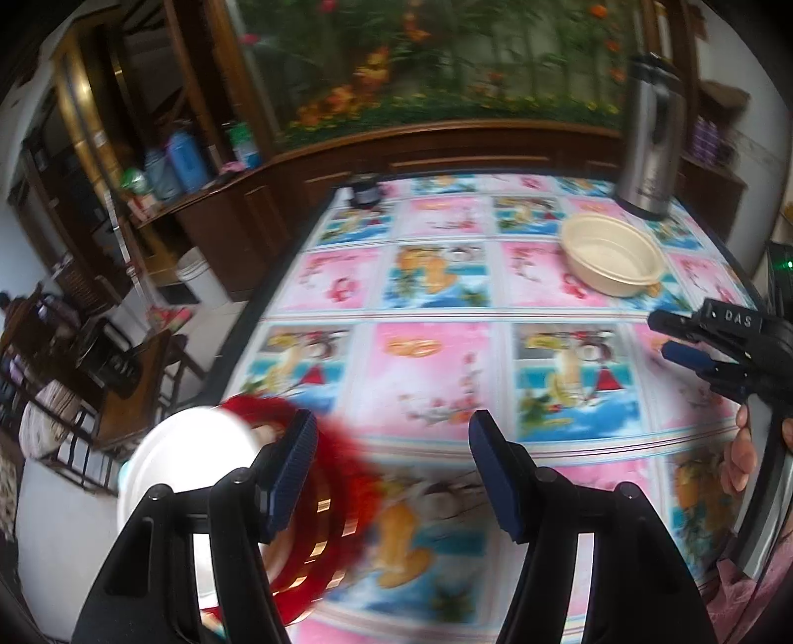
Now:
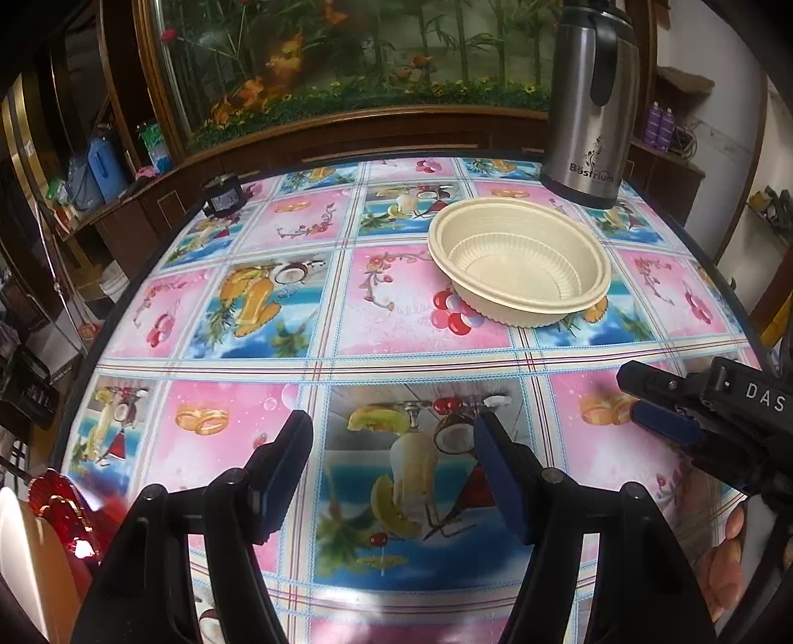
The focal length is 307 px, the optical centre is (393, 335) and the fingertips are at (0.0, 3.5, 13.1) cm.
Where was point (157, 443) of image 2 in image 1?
[369, 367]
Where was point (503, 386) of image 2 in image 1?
[609, 327]
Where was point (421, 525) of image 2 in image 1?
[577, 399]
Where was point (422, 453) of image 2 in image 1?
[573, 360]
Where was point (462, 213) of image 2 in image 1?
[575, 223]
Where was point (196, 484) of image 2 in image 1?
[418, 390]
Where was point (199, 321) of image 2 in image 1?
[385, 284]
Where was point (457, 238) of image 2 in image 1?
[574, 239]
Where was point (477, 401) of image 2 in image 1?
[595, 334]
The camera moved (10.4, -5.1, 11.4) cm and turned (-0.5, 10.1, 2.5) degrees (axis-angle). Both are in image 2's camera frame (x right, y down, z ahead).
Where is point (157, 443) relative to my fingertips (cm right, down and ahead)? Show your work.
Match in image 1: (369, 367)
Lens distortion: too large to triangulate
Depth ~ 16.8 cm
Right of the camera ~ -17.6 cm
Down from the camera ~ 8.1 cm
From the fingertips = (right, down, depth) - fingertips = (-17.6, 8.1, 16.8) - (0.0, 3.5, 13.1) = (-17.6, 4.6, 3.7) cm
Between the fingers? no
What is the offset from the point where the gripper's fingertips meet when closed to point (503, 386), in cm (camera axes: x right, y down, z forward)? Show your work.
Match in image 1: (609, 327)
Lens distortion: too large to triangulate
Depth ~ 17.9 cm
Right of the camera ~ 6.8 cm
Down from the camera ~ 3.2 cm
From the fingertips = (right, down, depth) - fingertips = (6.8, 3.2, 17.9) - (0.0, 3.5, 13.1) = (6.8, -0.3, 4.8) cm
Between the fingers? no
